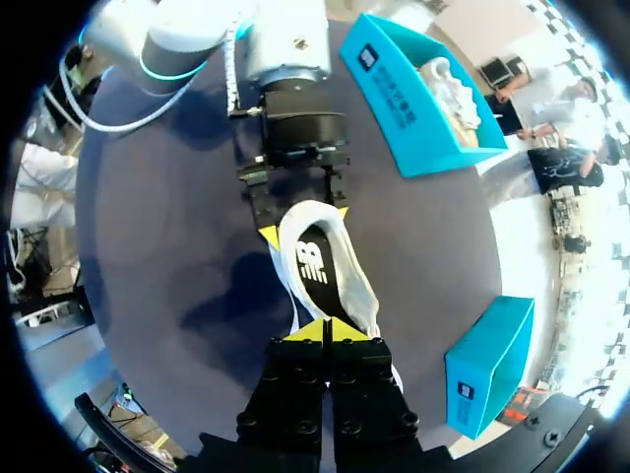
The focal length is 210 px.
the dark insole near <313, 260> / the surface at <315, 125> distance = 0.163 meters.
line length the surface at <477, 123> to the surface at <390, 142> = 0.263 meters.
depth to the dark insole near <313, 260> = 0.260 meters.
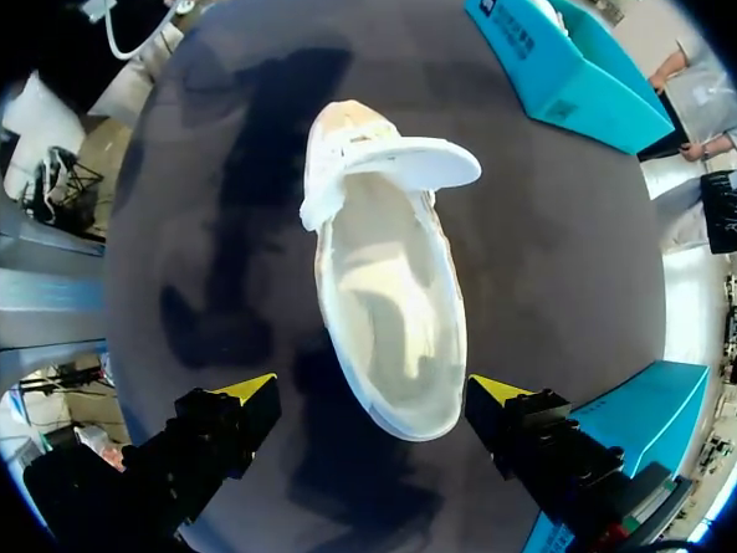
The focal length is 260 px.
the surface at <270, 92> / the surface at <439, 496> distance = 0.556 meters.
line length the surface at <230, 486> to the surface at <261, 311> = 0.247 meters.
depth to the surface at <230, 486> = 0.219 meters.
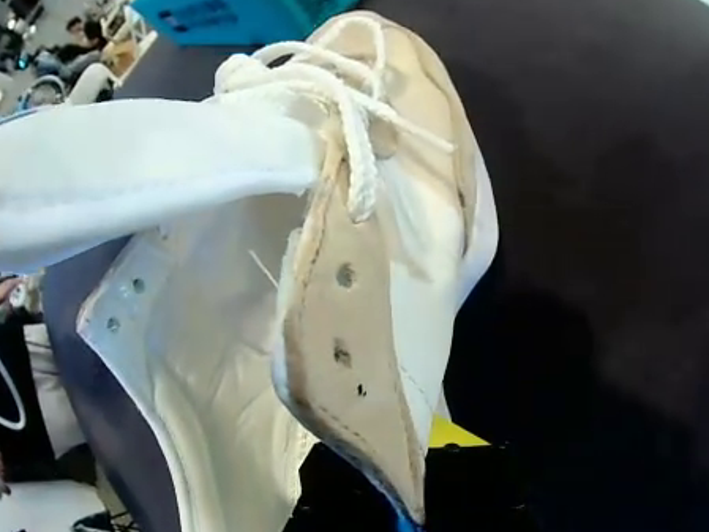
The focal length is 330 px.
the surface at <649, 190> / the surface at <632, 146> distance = 0.034 meters.
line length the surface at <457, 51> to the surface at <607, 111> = 0.125 meters.
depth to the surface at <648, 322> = 0.136 meters.
